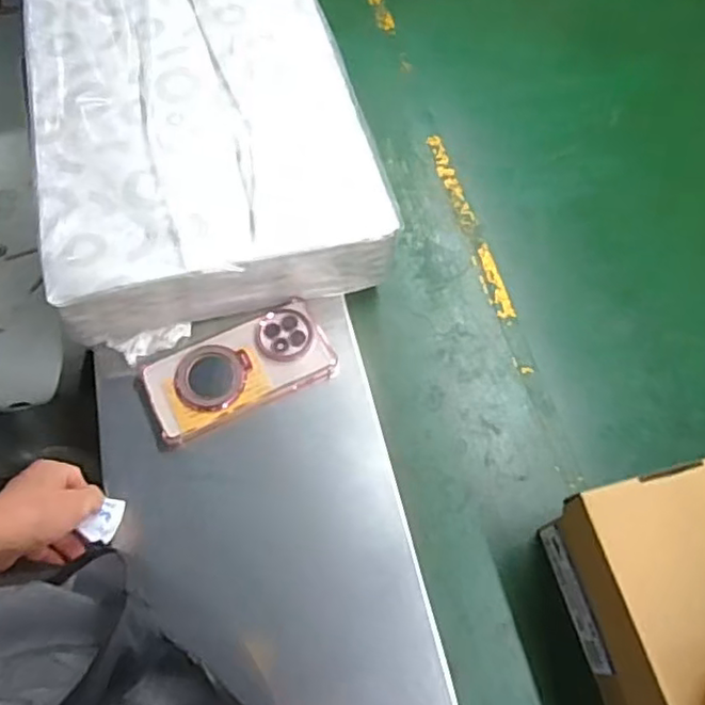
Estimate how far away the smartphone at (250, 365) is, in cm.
58.7
